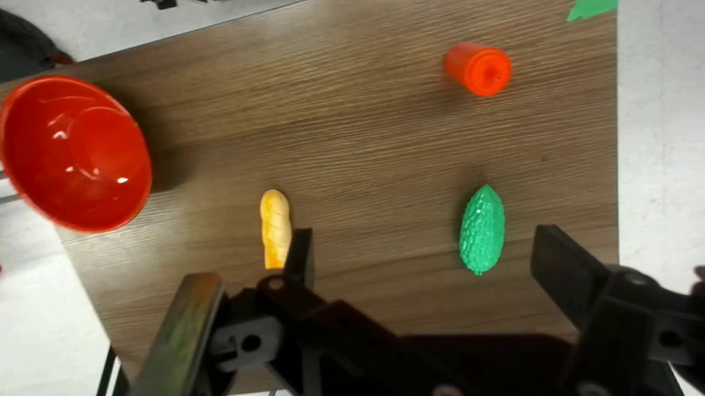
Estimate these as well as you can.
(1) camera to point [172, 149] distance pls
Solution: around 0.440 m
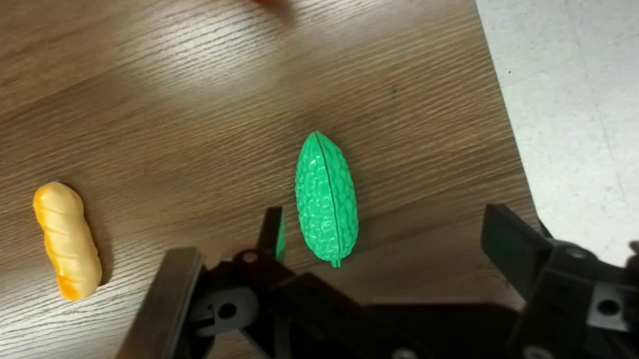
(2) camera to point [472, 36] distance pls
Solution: around 0.256 m
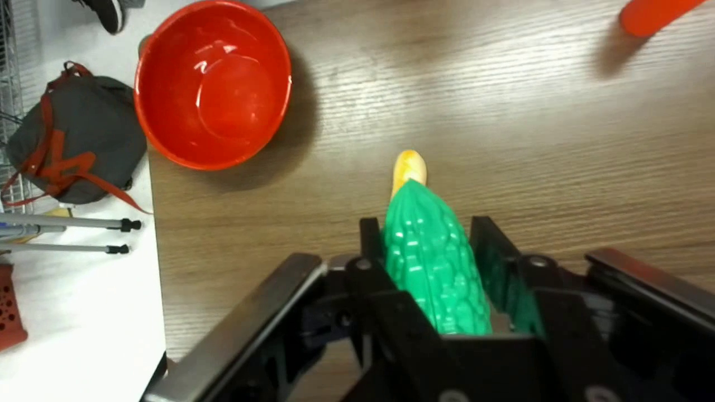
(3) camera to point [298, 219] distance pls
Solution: around 0.415 m
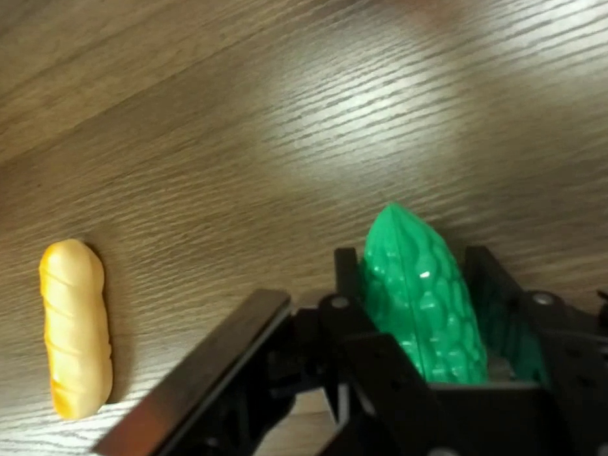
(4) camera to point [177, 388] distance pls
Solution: around 0.093 m
